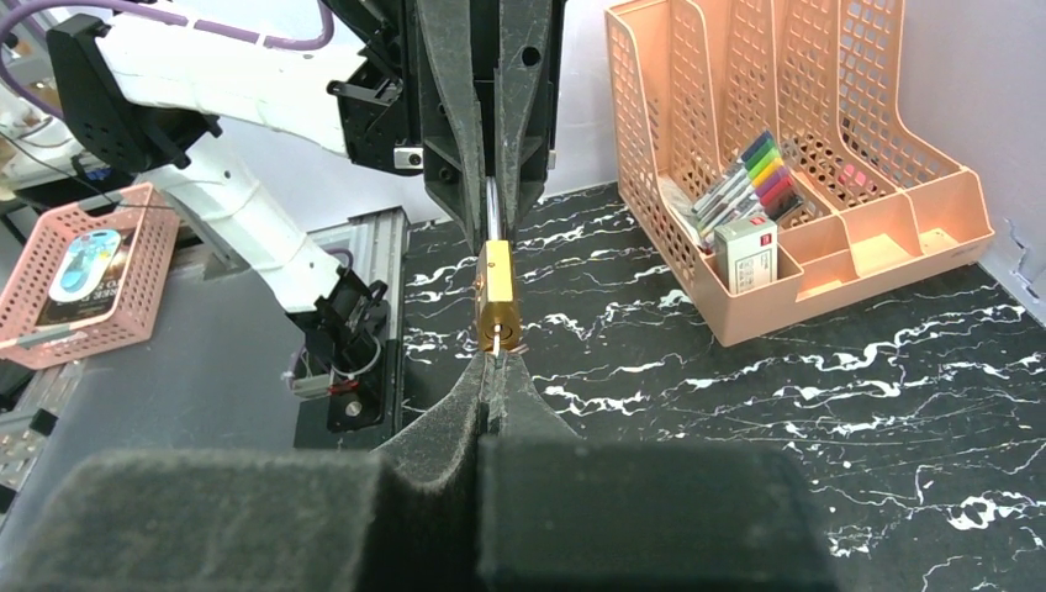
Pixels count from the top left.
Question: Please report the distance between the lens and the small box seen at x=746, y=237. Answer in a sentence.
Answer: It's roughly 54.1 centimeters from the lens.

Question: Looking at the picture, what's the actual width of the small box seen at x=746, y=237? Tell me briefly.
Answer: 6.0 centimeters or so.

